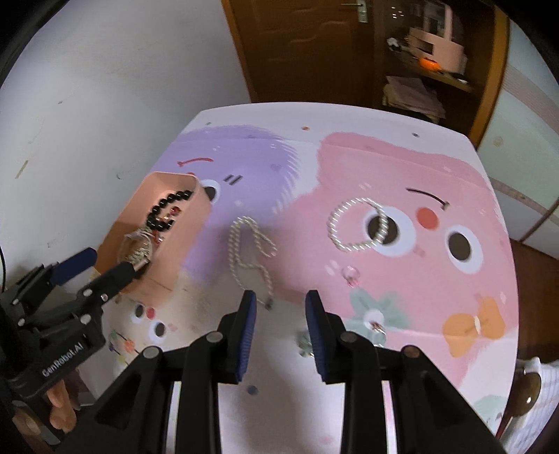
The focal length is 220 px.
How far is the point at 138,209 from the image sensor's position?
0.285 metres

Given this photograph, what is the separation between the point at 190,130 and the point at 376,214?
1.422 ft

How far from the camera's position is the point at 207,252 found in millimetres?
251

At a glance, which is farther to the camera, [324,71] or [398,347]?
[324,71]

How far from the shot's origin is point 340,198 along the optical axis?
0.850ft

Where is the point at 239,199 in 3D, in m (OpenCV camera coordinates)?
(-0.055, -0.056, 0.284)

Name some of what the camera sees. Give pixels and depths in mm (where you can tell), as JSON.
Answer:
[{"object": "long pearl necklace", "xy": [250, 250]}, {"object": "pearl bracelet", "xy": [356, 229]}, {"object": "pink tray", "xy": [192, 224], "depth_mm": 248}, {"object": "clear ring", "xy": [351, 274]}]

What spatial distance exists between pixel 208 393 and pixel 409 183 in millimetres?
319

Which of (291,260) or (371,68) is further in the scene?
(371,68)

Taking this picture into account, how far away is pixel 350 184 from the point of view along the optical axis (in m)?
0.268

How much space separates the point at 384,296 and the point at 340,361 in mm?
150

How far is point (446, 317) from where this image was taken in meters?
0.166

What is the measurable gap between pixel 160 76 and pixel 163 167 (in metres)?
0.687

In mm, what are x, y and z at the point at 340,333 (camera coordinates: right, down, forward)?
(26, 40, 82)

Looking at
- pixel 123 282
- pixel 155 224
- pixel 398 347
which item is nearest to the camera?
pixel 123 282

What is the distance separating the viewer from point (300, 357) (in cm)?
17.9

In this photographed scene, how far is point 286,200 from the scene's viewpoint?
0.270m

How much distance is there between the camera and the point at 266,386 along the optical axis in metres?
0.169
